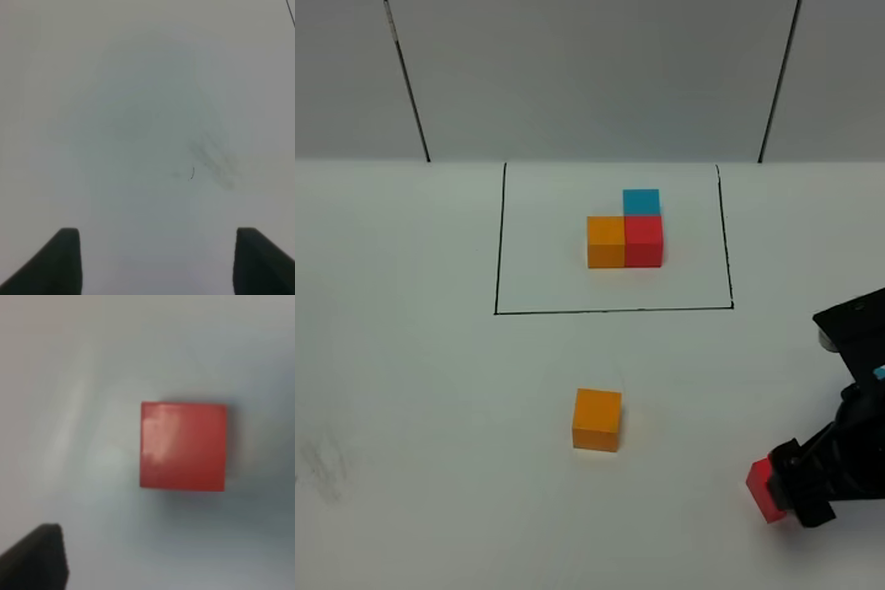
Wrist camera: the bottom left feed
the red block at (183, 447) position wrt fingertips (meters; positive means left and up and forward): (0.00, 0.01, 0.06)
